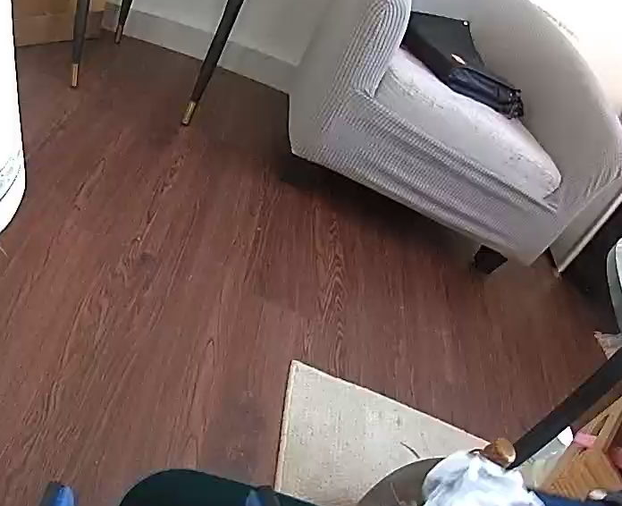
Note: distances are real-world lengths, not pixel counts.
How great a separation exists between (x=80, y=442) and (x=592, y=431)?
1.905 feet

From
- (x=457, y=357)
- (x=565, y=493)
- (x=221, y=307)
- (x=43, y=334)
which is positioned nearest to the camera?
(x=565, y=493)

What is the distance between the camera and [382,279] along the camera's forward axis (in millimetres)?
1174

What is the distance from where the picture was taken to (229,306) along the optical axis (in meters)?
0.900

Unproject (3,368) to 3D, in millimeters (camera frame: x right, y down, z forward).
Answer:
(-397, 143, 621)

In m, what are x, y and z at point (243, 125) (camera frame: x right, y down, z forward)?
(-0.163, -0.336, 1.417)

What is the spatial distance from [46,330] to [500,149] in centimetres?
95.6

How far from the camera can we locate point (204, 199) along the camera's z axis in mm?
1090

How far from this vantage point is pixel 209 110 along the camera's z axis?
141.2 centimetres

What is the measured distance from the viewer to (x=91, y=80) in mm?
1295

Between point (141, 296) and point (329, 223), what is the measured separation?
528 mm

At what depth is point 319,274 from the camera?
3.544 feet

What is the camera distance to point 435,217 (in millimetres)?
1249

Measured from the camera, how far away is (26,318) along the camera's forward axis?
2.281ft

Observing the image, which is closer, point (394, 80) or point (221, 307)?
point (221, 307)

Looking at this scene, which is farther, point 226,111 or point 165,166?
point 226,111

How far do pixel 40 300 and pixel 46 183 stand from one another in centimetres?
29.7

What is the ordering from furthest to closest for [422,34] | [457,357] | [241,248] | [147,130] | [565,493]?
[422,34] → [147,130] → [457,357] → [241,248] → [565,493]

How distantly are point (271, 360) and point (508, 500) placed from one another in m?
0.690

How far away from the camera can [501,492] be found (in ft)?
0.603

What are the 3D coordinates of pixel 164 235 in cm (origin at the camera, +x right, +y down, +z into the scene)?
(-25.8, -3.4, 95.9)

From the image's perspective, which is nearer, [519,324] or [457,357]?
[457,357]

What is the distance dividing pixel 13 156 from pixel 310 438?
577mm
